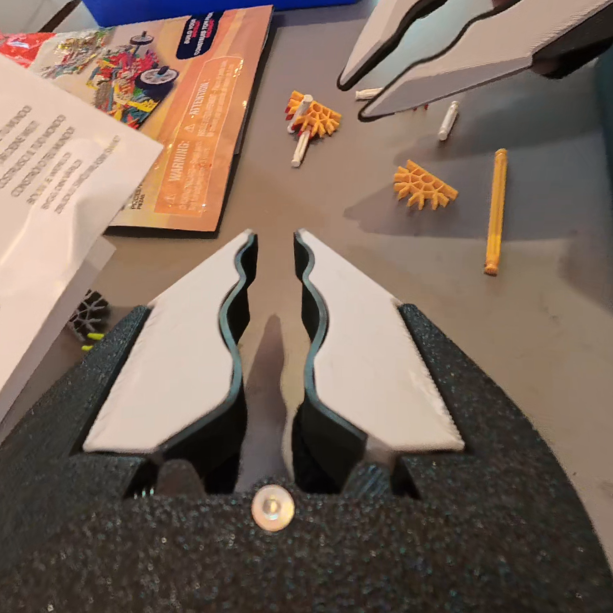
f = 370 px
Who is nearer to the camera, the point at (558, 415) or the long yellow rod located at (495, 210)?
Answer: the point at (558, 415)
Where along the depth axis is the orange-and-red glossy toy packaging bag located at (193, 116), counting from the camera? Answer in metres.
Answer: 0.244 m
the depth at the lone yellow-orange fan connector located at (424, 189)? Answer in metres.
Answer: 0.218 m
Say which is more distant from the camera: the point at (377, 39) or the point at (134, 373).
Answer: the point at (377, 39)
